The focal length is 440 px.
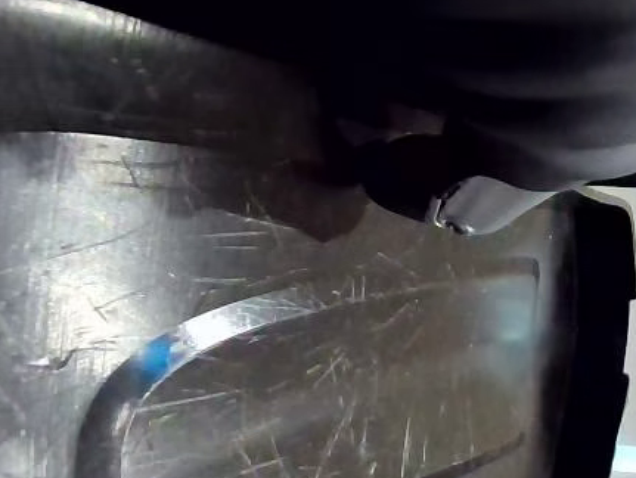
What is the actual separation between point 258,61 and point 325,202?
0.117 feet

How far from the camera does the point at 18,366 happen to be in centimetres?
7.7

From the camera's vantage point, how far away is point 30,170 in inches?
2.90

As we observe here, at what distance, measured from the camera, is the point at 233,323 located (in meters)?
0.099

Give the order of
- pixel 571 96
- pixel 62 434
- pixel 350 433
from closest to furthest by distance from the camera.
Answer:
pixel 571 96 → pixel 62 434 → pixel 350 433

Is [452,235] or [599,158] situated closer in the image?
[599,158]

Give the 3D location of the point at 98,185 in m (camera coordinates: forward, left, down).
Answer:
(0.079, 0.039, -0.010)

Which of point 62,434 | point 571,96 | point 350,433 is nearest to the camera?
point 571,96

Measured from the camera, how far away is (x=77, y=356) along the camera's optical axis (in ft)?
0.267

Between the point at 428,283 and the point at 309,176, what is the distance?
0.182 feet

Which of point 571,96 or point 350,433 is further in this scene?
point 350,433

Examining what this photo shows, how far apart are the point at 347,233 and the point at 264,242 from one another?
23 millimetres

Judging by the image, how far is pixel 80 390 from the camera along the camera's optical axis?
0.082 metres

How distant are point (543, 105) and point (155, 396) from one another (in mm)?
88

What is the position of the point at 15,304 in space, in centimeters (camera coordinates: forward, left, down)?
(7.5, 5.0, 1.1)

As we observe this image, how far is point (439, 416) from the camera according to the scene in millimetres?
147

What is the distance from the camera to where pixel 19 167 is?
0.073 metres

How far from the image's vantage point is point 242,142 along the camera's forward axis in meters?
0.093

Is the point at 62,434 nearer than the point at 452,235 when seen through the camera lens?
Yes

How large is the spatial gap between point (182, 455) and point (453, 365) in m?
0.091

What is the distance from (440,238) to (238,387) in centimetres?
7.2

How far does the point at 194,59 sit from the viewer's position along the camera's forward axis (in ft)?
0.277

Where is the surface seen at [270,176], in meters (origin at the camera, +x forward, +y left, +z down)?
(0.098, 0.011, -0.014)
